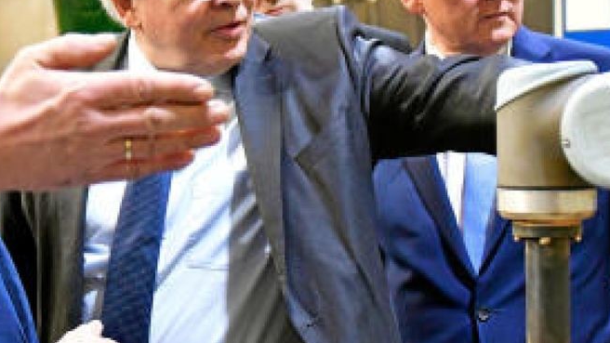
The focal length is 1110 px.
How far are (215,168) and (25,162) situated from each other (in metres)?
0.92

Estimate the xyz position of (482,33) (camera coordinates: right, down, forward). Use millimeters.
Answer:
(317, -247, 2000)

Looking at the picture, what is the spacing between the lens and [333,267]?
1444 millimetres

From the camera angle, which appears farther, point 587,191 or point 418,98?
point 418,98

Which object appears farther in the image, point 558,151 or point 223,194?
point 223,194

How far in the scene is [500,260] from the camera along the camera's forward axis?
1717 mm

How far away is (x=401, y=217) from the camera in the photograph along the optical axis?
176 cm

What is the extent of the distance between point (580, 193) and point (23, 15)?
3.59 meters

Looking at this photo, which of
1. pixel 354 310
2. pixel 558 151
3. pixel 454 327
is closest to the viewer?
pixel 558 151

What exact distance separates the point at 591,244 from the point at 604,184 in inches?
45.5

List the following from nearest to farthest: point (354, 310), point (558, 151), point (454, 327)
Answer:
point (558, 151) < point (354, 310) < point (454, 327)

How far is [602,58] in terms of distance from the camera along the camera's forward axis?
175 cm

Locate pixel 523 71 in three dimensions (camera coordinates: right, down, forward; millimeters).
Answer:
(129, -60, 663)

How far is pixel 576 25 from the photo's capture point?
3.18m

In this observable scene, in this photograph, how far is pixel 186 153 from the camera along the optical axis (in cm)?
70

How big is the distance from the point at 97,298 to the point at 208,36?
1.34ft

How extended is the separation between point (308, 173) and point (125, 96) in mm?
842

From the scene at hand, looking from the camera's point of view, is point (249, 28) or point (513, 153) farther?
point (249, 28)

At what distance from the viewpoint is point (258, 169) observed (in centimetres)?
147

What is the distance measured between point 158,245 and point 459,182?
1.83 ft

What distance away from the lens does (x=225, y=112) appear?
27.2 inches

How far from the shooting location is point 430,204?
1758 millimetres

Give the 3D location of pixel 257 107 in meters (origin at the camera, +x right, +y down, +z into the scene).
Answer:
(-0.07, -0.09, 1.51)
